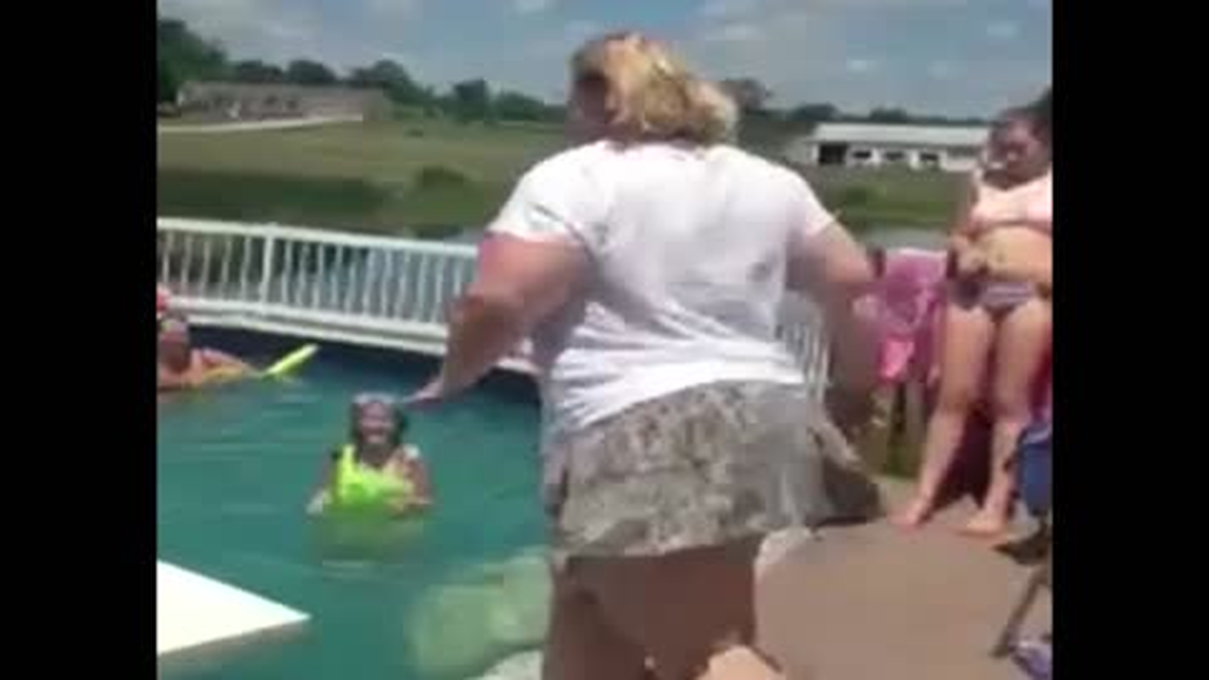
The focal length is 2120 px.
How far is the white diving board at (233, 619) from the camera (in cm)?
378.1
